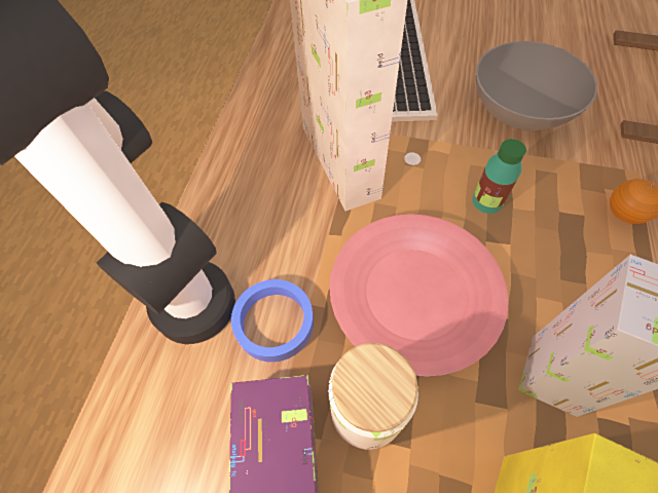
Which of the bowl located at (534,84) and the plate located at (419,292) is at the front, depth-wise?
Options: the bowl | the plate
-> the plate
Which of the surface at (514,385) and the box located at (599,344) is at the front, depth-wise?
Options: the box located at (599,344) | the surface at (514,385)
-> the box located at (599,344)
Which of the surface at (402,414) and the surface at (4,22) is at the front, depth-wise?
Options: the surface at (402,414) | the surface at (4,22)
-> the surface at (4,22)
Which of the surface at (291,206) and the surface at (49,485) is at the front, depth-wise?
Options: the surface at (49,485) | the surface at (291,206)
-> the surface at (49,485)
